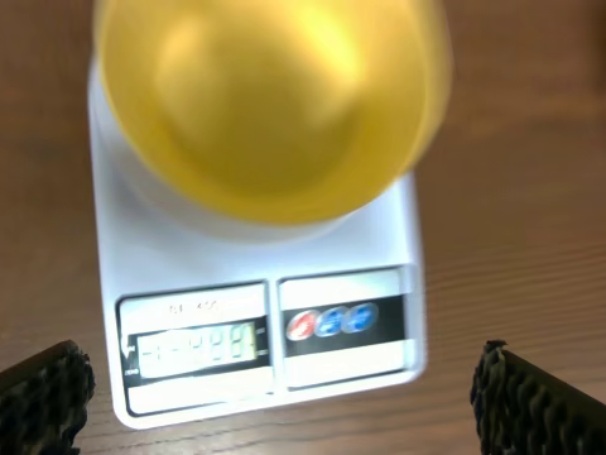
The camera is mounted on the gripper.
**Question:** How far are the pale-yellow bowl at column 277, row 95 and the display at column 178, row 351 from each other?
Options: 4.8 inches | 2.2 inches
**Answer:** 4.8 inches

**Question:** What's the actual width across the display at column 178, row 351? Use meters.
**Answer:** 0.020 meters.

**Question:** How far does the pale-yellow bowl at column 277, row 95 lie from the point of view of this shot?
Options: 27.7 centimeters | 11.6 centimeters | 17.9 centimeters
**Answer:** 17.9 centimeters

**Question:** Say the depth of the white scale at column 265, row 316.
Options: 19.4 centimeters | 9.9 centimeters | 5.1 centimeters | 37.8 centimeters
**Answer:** 19.4 centimeters

